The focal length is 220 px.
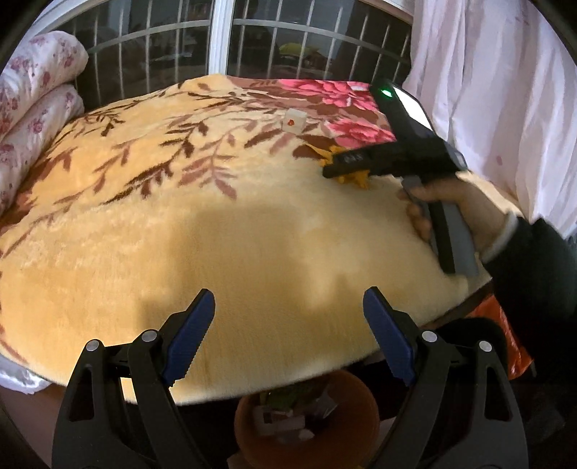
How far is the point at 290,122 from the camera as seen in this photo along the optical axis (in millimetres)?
339

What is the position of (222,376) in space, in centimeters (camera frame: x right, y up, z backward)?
(-4.2, -8.8, -11.3)

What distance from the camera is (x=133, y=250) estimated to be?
5.62 inches

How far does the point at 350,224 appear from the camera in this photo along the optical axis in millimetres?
195

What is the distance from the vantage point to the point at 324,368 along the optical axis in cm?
13.1

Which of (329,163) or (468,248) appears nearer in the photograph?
(468,248)

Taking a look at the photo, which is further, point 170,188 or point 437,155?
point 170,188

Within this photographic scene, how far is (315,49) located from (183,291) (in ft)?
2.81

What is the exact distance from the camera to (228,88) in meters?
0.48

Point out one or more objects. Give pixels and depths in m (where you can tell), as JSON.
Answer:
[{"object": "dinosaur", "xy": [355, 178]}, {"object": "white curtain", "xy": [497, 90]}, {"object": "orange bag", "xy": [514, 353]}, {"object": "terracotta-coloured bin", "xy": [307, 421], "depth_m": 0.388}, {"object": "barred window", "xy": [252, 39]}]

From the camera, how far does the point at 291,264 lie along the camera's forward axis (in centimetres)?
15.5

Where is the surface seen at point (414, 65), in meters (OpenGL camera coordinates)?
(0.351, 0.475, -0.415)

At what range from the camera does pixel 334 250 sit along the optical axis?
0.17 metres

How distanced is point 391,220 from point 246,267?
0.493ft

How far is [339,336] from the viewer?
0.14 m

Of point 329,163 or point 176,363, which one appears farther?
point 329,163

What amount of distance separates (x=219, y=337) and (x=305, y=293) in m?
0.06

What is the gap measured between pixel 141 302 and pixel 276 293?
0.304 feet
